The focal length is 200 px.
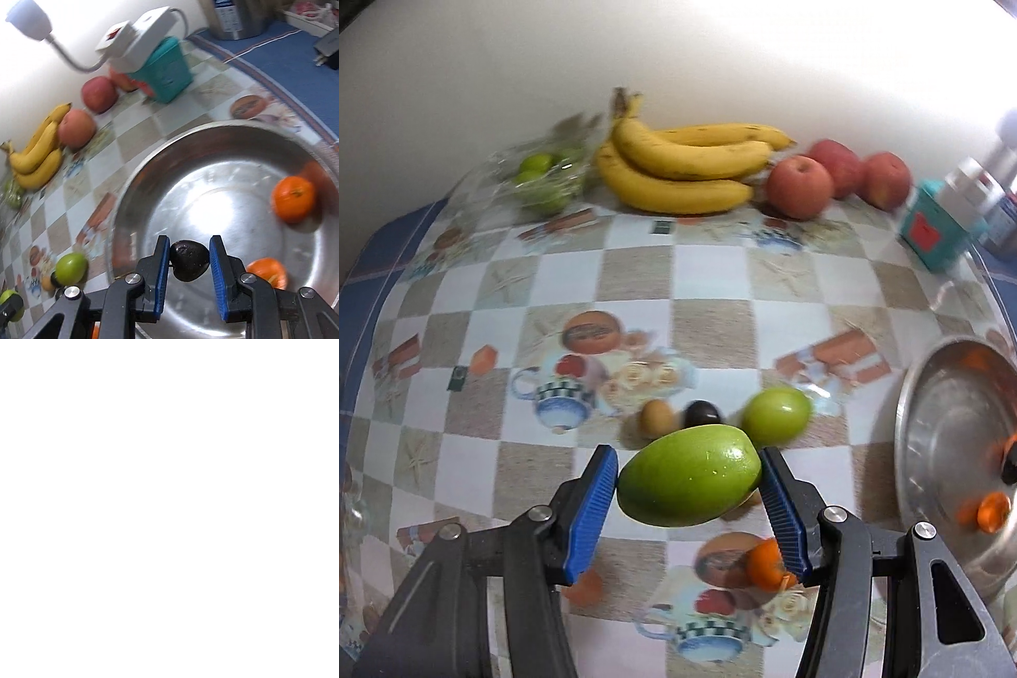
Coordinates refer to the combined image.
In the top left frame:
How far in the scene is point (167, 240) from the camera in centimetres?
11.2

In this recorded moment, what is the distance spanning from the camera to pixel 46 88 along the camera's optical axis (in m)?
0.370

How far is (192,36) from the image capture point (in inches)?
15.74

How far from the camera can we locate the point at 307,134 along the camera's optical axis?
18.1cm

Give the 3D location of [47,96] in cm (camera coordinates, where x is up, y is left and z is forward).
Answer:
(17.8, 28.8, 38.2)

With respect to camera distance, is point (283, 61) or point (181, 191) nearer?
point (181, 191)

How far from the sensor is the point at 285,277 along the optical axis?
11.6 cm

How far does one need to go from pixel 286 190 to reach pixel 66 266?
25.9cm

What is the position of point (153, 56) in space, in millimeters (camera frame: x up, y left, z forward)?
(152, 24, 235)

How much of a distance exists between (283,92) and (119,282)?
0.274 meters

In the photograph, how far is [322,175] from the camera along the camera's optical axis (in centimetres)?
13.4

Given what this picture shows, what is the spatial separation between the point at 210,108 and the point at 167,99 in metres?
0.074

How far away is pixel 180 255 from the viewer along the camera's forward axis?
11.8 cm

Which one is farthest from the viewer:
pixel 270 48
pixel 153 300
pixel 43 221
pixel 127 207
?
pixel 43 221

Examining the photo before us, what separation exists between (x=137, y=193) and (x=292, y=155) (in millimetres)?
165

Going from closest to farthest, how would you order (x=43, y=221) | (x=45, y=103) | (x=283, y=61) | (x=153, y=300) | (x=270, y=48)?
(x=153, y=300)
(x=283, y=61)
(x=270, y=48)
(x=43, y=221)
(x=45, y=103)

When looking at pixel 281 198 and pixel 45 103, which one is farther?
pixel 45 103

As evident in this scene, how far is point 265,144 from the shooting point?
180 mm

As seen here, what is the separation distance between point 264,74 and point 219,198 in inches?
8.02

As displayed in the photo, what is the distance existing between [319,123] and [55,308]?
0.901ft

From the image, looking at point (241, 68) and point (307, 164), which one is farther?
point (241, 68)

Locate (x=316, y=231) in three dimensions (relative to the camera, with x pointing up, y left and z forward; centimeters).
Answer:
(-5.3, -13.0, 13.5)

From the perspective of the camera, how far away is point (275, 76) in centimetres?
23.8
